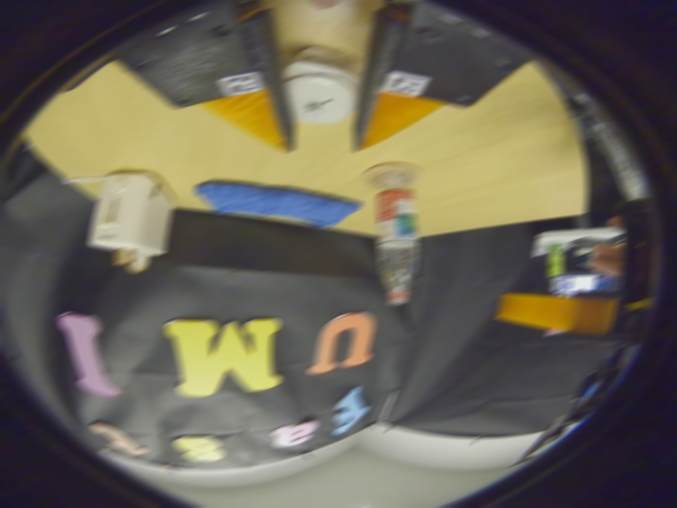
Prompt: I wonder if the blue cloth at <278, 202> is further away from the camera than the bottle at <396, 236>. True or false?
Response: true

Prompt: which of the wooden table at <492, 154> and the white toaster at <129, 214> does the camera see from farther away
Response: white toaster

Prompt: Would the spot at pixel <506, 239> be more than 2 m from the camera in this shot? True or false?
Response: false

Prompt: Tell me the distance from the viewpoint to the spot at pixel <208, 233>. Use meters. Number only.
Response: 0.646

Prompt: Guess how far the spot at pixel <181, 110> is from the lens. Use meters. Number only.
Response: 0.156

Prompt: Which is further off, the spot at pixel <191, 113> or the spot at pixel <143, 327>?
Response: spot at pixel <143, 327>

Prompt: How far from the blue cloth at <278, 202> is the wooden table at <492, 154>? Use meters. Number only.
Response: 0.408

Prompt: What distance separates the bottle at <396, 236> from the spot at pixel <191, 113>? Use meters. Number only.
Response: 0.330

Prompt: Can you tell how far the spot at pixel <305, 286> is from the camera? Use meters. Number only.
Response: 0.894

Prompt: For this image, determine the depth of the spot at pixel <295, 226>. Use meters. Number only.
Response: 0.880

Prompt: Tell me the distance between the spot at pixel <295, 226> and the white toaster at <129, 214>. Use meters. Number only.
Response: 0.629

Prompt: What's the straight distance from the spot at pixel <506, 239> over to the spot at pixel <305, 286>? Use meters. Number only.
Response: 1.101

